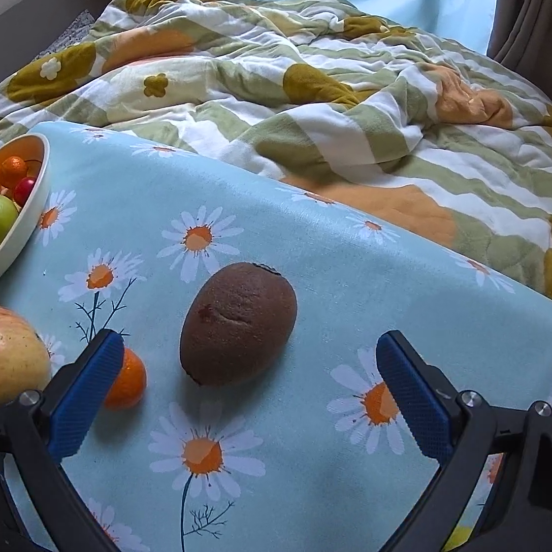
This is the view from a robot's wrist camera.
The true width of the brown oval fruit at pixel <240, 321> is 5 cm.
